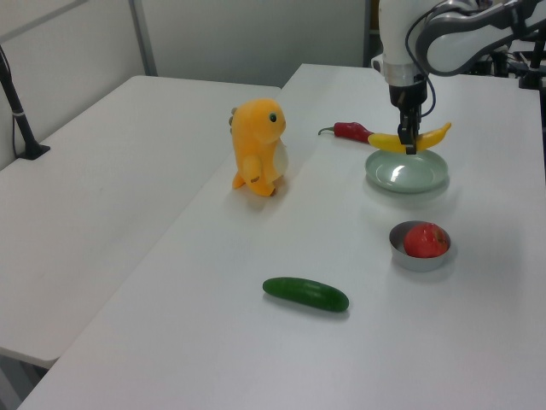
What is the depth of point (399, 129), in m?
1.072
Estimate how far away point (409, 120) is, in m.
1.077
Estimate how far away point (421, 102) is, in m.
1.059
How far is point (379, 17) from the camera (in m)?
0.973
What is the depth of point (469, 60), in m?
0.873
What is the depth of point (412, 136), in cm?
108.9
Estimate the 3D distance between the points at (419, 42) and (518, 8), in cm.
15.7
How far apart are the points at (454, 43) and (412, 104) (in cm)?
21.0
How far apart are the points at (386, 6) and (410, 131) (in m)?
0.255
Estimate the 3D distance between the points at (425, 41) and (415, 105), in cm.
19.6
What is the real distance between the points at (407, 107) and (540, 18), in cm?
30.1
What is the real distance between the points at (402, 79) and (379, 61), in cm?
7.6
